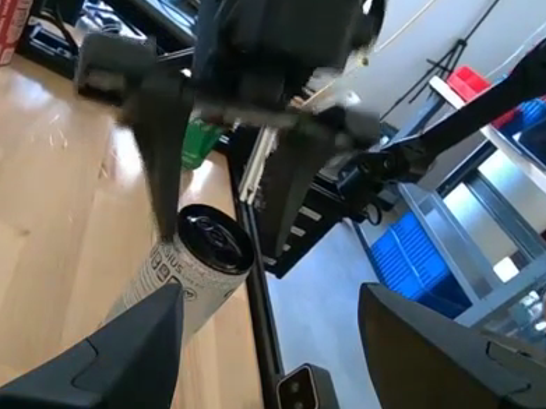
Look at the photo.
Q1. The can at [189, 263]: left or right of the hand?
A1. left

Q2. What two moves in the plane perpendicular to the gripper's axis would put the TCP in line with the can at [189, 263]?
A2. left by 3.1 centimeters; down by 5.0 centimeters

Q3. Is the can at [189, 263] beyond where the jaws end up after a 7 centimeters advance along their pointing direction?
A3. yep

